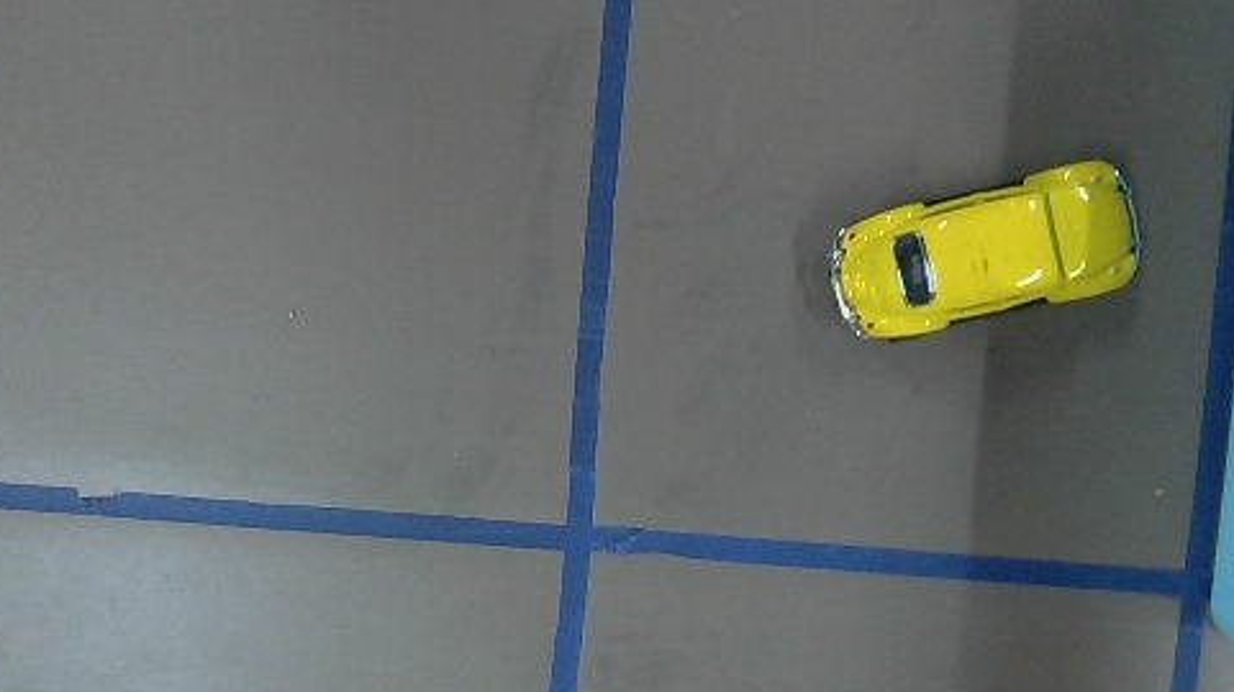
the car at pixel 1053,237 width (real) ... 4.2 centimetres.
